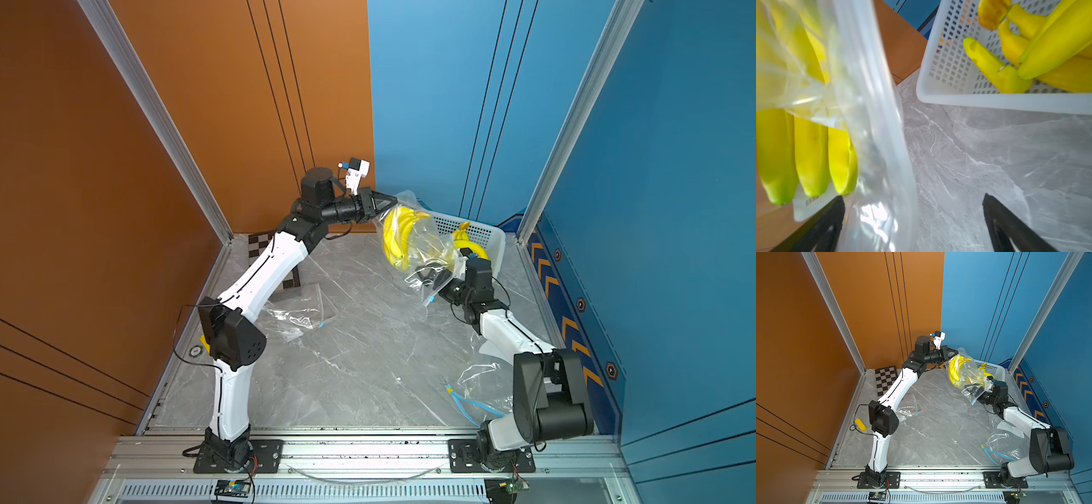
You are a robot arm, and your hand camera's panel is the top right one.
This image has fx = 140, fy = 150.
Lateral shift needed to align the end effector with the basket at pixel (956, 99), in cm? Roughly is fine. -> The off-center distance of the basket at pixel (956, 99) from the gripper centerline is 5 cm right.
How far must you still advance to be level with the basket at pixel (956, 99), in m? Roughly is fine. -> Only counting the approach direction, the basket at pixel (956, 99) is forward of the fingertip plane by 0.11 m.
